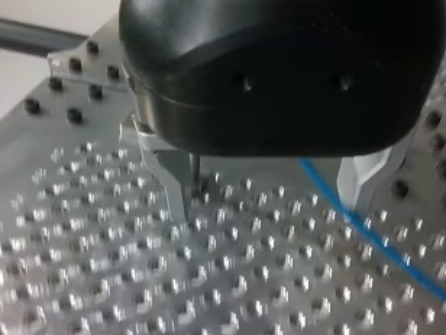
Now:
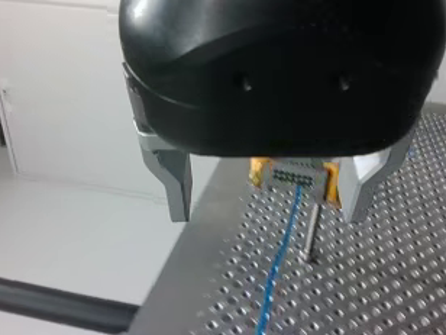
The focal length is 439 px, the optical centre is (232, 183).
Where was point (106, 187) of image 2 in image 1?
hidden
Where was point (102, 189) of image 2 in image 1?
hidden
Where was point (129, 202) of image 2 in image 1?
hidden
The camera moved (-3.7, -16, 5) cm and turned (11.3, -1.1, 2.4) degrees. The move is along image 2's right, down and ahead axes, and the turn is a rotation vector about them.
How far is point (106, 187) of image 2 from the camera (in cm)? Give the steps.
Same point in image 1: hidden, so can't triangulate
Estimated depth ≈ 173.6 cm
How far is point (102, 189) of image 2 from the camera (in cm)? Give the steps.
Same point in image 1: hidden, so can't triangulate
Estimated depth ≈ 174.5 cm
